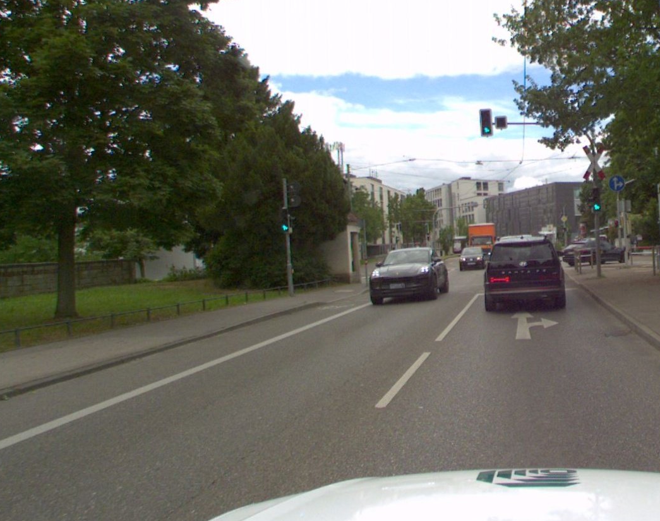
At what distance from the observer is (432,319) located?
1288cm

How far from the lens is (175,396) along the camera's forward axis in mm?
8050

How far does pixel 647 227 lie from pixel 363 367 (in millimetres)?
44116

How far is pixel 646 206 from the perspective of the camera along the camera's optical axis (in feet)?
171

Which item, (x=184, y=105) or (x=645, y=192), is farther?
(x=645, y=192)

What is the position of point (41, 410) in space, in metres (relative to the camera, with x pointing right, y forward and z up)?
(-3.03, 8.30, -1.65)

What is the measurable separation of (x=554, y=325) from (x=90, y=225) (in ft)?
40.6

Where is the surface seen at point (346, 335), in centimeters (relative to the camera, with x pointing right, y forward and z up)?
(41, 1171, -134)

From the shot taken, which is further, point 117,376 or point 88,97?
point 88,97

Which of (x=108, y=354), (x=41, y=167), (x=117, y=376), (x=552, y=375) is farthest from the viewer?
(x=41, y=167)

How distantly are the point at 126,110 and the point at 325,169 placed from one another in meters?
13.3

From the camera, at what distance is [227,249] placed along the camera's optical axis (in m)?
28.3

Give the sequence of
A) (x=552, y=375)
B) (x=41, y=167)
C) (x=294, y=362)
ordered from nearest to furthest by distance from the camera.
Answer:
1. (x=552, y=375)
2. (x=294, y=362)
3. (x=41, y=167)

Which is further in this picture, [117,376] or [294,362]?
[117,376]

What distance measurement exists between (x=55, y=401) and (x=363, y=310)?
8.95 meters

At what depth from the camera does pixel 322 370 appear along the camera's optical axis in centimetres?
844

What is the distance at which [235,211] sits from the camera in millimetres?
27066

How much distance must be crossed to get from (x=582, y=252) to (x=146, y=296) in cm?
1807

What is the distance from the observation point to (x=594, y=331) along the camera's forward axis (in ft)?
32.2

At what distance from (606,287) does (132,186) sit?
1163 centimetres

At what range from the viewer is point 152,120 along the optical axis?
16.9 metres

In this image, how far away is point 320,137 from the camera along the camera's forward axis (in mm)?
29826

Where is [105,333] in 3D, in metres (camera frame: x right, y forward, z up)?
(-4.54, 15.62, -1.54)
